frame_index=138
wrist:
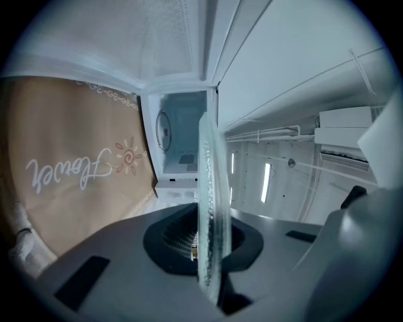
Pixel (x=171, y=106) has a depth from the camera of 45.9 cm.
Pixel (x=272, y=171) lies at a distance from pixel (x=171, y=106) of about 374.5 cm.
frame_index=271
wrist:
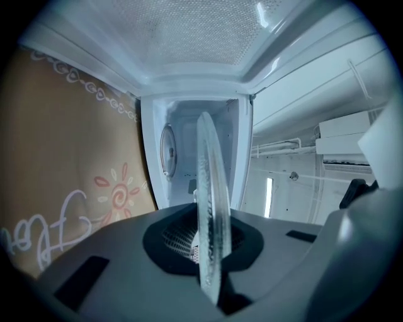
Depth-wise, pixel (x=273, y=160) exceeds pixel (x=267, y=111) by 180.7 cm.
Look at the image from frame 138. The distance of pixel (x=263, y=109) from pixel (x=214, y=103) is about 201.3 cm.
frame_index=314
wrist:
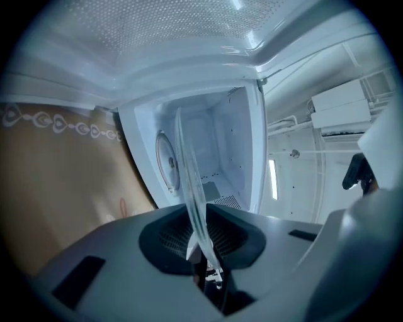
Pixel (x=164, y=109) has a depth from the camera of 22.0 cm.
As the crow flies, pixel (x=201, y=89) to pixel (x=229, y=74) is 4.3 cm.
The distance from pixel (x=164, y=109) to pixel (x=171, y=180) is 18.8 cm.
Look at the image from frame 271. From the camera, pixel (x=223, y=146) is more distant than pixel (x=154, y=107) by 21.2 cm.
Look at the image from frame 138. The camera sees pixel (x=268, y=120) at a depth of 221.1 cm.
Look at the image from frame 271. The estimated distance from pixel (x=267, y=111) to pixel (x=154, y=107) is 161.3 cm.
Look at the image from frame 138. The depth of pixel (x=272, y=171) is 292.9 cm.
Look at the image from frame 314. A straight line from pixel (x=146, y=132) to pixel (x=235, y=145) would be 23.2 cm long.
